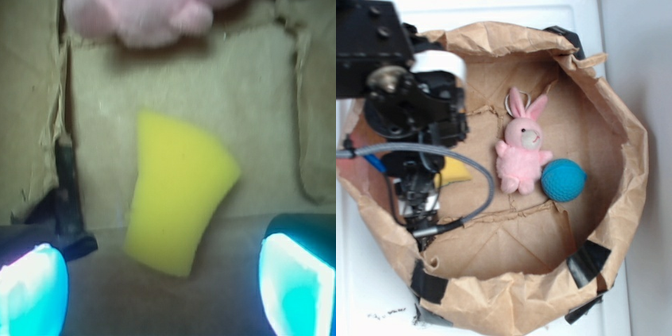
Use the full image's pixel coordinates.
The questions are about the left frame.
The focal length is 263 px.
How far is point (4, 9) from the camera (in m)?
0.13
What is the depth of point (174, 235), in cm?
9.9
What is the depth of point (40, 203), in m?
0.12
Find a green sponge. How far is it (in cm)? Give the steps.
Position in the image: (179, 193)
Opposite edges: (152, 268), (195, 126)
Size in the image = √((195 - 152)² + (268 - 126)²) = 148 px
Actual size ≈ 5.7 cm
Depth = focal length × actual size / size in the image = 263 × 5.7 / 148 = 10.1 cm
